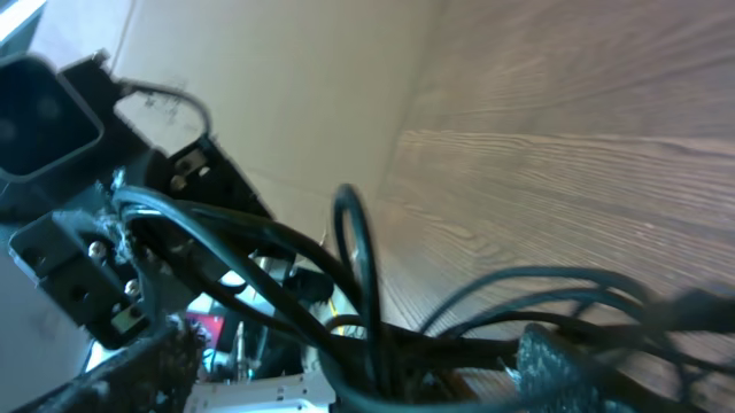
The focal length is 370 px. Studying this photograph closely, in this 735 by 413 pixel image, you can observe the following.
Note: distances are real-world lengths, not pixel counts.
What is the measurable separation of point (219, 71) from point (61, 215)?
817 mm

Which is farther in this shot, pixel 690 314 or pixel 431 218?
pixel 431 218

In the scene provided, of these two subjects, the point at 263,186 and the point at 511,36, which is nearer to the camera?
the point at 511,36

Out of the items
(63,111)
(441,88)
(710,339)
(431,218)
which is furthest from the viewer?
(441,88)

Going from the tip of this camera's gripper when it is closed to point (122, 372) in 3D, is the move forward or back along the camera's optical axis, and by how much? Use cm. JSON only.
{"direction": "back", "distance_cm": 3.0}

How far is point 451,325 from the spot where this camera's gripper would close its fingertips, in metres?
0.499

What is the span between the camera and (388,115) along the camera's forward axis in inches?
39.24

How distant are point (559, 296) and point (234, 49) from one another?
2.756 ft

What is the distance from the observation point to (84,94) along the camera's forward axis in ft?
0.548

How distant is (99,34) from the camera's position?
0.798 metres

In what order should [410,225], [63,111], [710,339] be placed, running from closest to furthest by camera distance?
[63,111] → [710,339] → [410,225]

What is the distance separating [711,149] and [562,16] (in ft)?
1.040

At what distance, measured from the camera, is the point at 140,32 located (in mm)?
818

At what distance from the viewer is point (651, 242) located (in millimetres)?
330

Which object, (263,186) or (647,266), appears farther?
(263,186)

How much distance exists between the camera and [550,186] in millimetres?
457

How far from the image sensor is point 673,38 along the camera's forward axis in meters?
0.368

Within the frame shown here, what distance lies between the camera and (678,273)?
0.304 meters

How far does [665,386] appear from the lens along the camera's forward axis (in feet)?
0.950

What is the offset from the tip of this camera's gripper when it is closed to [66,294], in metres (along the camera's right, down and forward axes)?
(-0.134, 0.006, 0.072)

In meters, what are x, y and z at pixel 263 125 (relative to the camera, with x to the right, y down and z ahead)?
(-0.248, -0.195, 0.918)

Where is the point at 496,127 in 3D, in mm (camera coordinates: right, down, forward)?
(213, -123, 598)

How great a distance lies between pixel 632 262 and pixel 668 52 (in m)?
0.215

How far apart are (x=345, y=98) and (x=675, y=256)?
0.785m

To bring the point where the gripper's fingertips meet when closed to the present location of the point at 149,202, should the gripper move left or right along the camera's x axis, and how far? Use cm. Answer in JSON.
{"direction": "left", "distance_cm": 6.4}

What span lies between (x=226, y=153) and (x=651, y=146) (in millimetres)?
815

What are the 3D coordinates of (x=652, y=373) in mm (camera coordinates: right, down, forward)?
(234, 137, 299)
